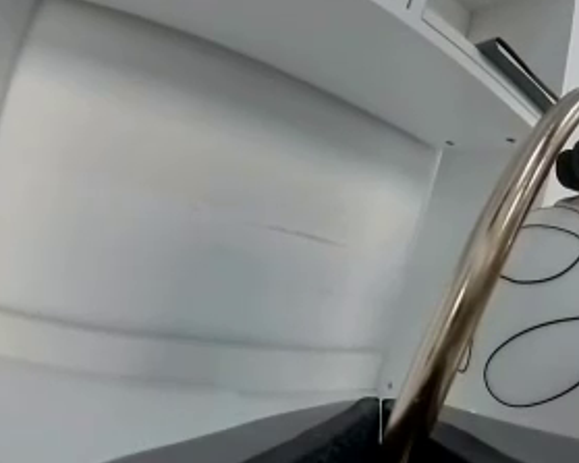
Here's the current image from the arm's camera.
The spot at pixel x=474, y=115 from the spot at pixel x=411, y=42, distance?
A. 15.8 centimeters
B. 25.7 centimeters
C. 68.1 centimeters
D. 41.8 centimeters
A
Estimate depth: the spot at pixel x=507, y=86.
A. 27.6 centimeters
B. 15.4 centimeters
A
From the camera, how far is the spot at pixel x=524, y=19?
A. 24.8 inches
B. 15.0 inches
B
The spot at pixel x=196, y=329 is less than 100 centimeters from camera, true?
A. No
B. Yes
B
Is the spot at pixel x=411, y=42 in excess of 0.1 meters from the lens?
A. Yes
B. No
A
